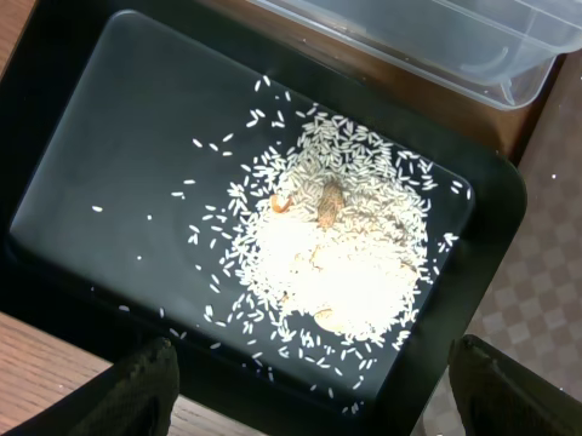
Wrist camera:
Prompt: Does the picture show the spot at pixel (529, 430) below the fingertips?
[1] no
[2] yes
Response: [2]

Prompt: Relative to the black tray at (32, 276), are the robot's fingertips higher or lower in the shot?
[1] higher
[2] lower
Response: [2]

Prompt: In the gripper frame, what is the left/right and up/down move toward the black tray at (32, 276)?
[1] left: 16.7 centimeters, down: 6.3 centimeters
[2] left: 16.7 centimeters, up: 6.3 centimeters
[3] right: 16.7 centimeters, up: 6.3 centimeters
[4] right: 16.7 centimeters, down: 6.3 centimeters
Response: [1]

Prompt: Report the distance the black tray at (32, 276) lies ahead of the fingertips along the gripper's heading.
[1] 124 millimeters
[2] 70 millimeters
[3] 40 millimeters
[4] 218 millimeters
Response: [1]

